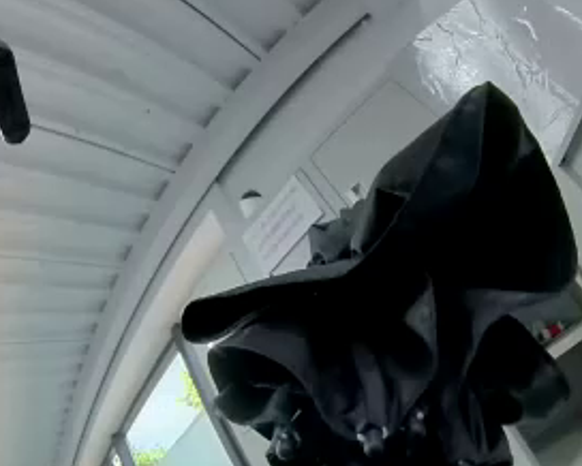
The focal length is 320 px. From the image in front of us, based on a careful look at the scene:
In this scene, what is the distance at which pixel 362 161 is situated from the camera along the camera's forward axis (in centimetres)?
72.8

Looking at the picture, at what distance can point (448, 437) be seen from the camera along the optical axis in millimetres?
68

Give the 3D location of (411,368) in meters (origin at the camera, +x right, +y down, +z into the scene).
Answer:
(0.031, 0.034, 0.075)

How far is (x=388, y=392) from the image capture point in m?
0.07

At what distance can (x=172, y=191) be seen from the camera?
1972 mm

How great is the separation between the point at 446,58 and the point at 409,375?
91.1 centimetres

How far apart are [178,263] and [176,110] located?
83.6 centimetres

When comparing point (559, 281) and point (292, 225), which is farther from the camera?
point (292, 225)

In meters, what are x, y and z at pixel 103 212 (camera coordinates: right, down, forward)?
(-1.089, -0.167, 1.940)

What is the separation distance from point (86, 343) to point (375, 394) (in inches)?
121.28

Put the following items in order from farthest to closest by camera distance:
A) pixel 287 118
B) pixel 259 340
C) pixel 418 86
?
pixel 287 118, pixel 418 86, pixel 259 340

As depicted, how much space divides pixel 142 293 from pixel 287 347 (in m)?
2.32

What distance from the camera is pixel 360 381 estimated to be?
0.08 m

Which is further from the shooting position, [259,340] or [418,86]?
[418,86]

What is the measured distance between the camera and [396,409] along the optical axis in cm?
7.1

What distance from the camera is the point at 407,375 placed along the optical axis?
75 mm

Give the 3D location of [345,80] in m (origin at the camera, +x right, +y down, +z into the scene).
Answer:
(0.220, -0.715, 1.536)

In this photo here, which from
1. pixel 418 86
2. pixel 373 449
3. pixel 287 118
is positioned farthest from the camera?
pixel 287 118

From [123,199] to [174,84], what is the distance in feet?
2.32

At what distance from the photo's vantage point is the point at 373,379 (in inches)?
3.06

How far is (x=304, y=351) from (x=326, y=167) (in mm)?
731

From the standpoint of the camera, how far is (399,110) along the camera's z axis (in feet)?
2.31
